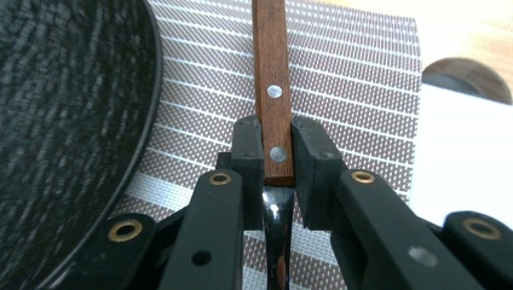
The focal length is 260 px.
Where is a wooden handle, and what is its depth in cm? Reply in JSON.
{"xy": [272, 105], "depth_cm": 10.2}
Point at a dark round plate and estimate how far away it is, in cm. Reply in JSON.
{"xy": [80, 54], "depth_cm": 13.4}
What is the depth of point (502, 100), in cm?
15.3
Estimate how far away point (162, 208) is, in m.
0.116
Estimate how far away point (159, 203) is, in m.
0.117
